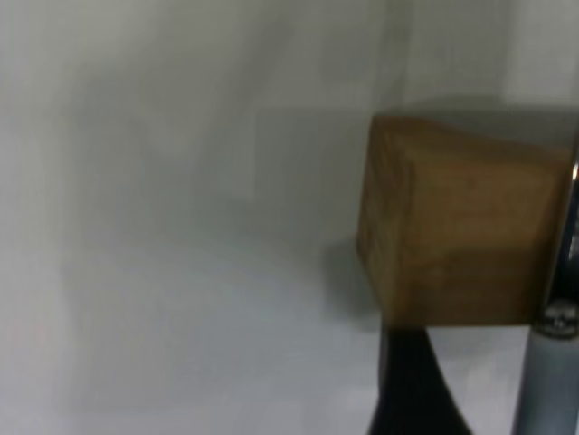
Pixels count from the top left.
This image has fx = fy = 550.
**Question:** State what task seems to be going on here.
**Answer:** The gripper seems to be picking up or placing a wooden block on a pale surface.

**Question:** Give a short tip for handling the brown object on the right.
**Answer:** Grip it squarely on two opposite flat sides so it doesn't twist or slip.

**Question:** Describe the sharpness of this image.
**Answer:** Soft and somewhat blurry.

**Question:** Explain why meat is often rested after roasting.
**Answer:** Resting lets the juices settle and thicken, so less runs out when the meat is carved.

**Question:** Do you think the spot at pixel (27,359) or the spot at pixel (78,79) is closer to the camera?
**Answer:** spot at pixel (78,79)

**Question:** Distance from camera to the spot at pixel (137,267) minus distance to the wooden block at (461,227): what is it (centimeters)? A rough figure will do. Just the number.
**Answer:** 3

**Question:** Are the camera and the spot at pixel (407,96) less than 20cm apart? True or false?
**Answer:** true

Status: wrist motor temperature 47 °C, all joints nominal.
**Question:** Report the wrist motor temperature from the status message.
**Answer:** 47 °C

